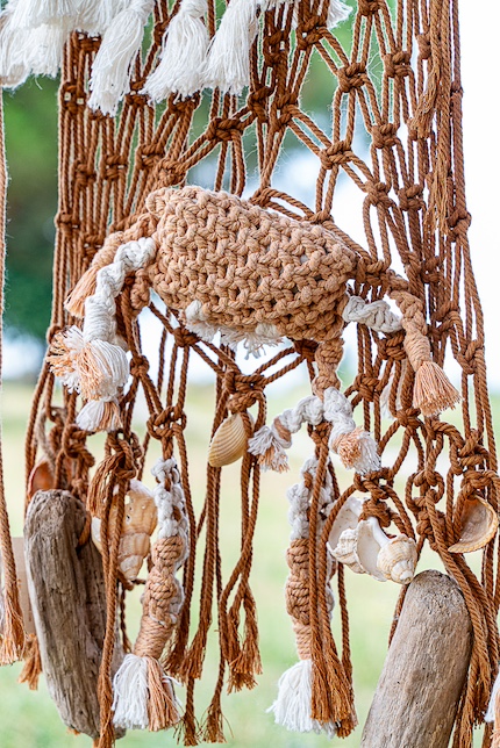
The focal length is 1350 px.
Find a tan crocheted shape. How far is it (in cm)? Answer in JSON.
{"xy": [245, 266], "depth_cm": 61.9}
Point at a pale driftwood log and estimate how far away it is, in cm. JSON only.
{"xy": [66, 606], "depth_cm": 69.9}
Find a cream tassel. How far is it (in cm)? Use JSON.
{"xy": [99, 343], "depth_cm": 62.5}
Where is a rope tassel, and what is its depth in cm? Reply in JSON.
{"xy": [157, 617], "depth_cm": 66.2}
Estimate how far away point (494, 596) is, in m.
0.617
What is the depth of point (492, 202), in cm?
85.4
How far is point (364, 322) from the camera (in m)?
0.628
